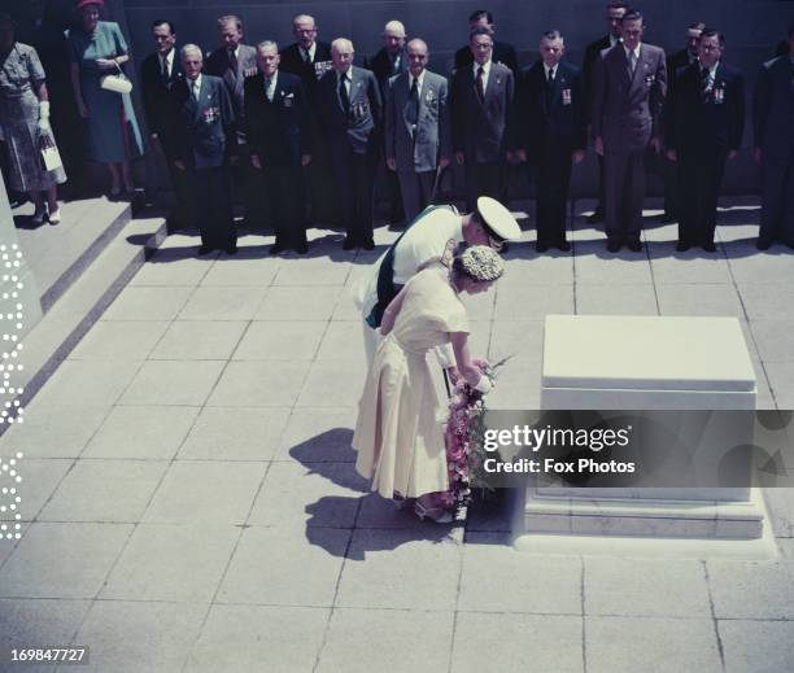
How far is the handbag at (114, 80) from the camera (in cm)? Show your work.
Edges: (100, 84), (132, 84)
True size ≈ 31.5 cm
Apparent size = 132 − 100 = 32 px
Focal length ≈ 1080 px
Distance = focal length × true size ÷ apparent size = 1080 × 31.5 ÷ 32 = 1063.1 cm
